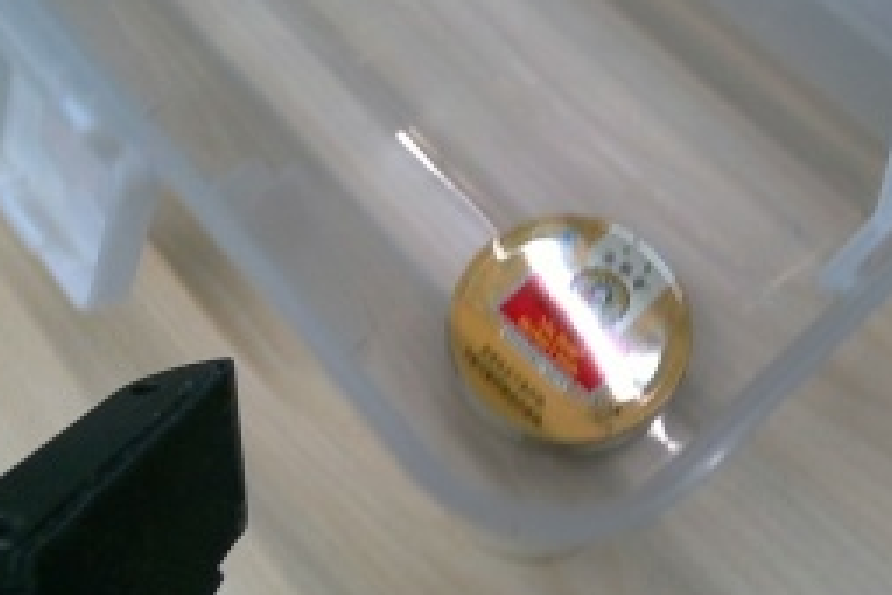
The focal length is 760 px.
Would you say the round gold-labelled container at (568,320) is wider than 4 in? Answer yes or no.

no

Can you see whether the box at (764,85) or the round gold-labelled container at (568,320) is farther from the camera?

the box

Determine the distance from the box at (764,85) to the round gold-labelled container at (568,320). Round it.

I'd say 14 cm.

